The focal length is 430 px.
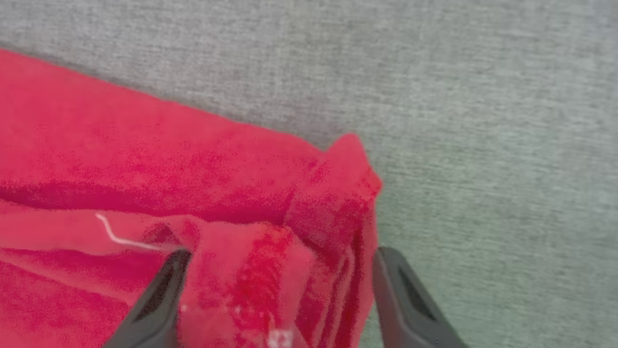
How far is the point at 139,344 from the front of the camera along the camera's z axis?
2.87 inches

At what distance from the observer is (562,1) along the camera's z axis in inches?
4.88

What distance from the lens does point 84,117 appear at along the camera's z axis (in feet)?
0.412

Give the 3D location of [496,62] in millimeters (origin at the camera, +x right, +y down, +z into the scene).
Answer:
(51, -30, 124)

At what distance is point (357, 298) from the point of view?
0.121 metres

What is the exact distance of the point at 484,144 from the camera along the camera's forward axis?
12.4cm

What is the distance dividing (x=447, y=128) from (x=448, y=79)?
13 mm

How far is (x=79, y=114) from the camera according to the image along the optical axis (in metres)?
0.126

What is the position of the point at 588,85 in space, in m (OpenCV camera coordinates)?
(0.076, -0.024, 0.123)

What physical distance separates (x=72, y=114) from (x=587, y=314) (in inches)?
6.23

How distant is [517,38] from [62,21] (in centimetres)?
13.6

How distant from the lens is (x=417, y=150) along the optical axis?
125mm

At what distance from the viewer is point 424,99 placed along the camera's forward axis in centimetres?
12.5

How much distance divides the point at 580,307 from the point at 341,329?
6.6 cm

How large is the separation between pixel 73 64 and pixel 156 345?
98 mm

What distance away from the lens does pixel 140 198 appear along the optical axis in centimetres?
12.5

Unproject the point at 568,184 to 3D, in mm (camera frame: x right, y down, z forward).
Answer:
(70, 3, 123)

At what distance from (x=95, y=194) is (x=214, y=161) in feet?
0.129
